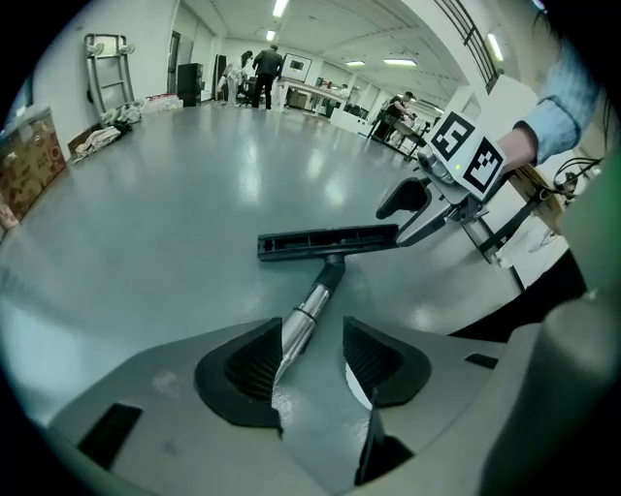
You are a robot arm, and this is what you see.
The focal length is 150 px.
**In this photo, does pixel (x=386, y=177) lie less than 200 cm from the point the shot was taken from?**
yes

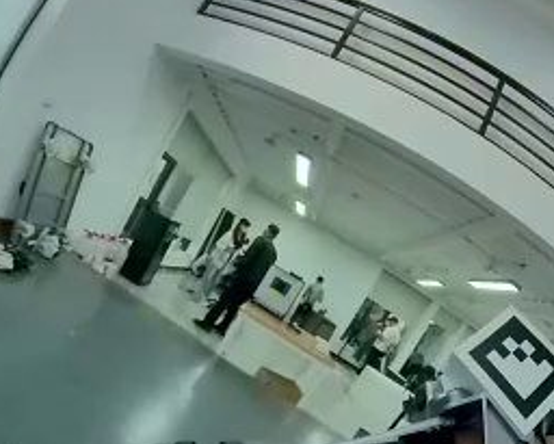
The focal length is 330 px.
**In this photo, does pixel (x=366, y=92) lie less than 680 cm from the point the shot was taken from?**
yes

